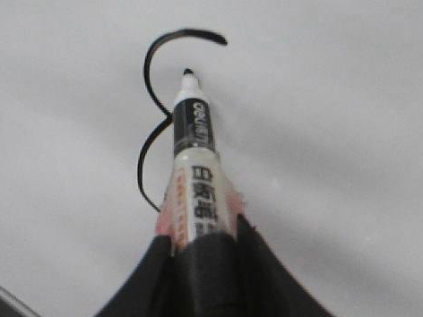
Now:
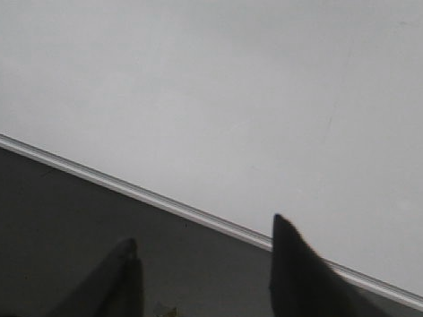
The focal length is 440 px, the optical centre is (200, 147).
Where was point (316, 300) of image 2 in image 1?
on the gripper
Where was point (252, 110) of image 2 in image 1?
out of view
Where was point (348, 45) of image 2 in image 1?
out of view
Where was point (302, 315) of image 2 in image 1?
on the gripper
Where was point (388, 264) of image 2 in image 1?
out of view
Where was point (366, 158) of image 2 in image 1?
out of view
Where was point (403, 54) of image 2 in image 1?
out of view
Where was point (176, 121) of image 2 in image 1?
out of view
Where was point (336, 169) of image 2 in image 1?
out of view
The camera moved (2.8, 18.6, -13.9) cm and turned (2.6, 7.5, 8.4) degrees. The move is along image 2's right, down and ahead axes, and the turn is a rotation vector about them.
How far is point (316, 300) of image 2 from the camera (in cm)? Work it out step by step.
Match in image 1: it moves with the camera, so can't triangulate
Depth ≈ 8.1 cm
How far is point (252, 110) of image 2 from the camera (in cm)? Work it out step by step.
Match in image 1: out of view, so can't triangulate
Depth ≈ 39.3 cm
